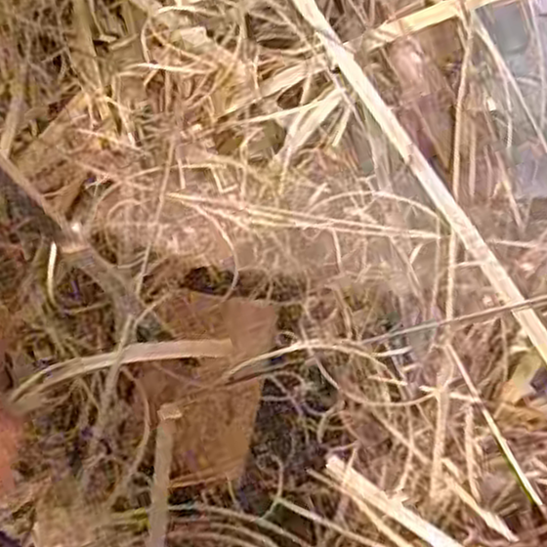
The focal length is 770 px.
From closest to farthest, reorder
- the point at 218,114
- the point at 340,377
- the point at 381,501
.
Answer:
the point at 381,501 → the point at 340,377 → the point at 218,114

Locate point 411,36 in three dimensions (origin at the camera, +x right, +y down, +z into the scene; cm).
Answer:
(13.2, -22.7, 72.5)

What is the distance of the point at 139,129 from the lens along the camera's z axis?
73.4 centimetres

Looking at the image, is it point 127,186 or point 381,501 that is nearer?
point 381,501

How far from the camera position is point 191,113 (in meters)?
0.749

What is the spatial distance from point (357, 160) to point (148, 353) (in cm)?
30.8

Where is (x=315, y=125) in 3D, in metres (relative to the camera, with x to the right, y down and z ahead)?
(0.042, -0.150, 0.769)

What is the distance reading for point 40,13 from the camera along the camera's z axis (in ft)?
2.346

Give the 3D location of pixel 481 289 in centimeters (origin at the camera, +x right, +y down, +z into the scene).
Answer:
(18.6, 1.3, 70.6)

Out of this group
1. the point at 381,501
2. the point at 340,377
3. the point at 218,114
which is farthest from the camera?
the point at 218,114

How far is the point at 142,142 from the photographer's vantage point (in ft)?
2.417

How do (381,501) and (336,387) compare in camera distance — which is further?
(336,387)

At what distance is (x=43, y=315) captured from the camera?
712mm

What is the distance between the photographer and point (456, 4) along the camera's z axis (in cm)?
72.4

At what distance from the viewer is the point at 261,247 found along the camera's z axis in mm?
752

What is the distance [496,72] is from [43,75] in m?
0.449

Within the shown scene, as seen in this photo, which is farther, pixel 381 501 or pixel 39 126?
pixel 39 126

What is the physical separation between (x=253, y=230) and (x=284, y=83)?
154 millimetres

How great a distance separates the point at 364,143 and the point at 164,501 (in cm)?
39.1

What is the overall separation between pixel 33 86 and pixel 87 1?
0.099 metres

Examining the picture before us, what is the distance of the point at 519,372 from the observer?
69.1cm

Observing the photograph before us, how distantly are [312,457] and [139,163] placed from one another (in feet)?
1.028

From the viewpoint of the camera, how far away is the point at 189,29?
732 mm
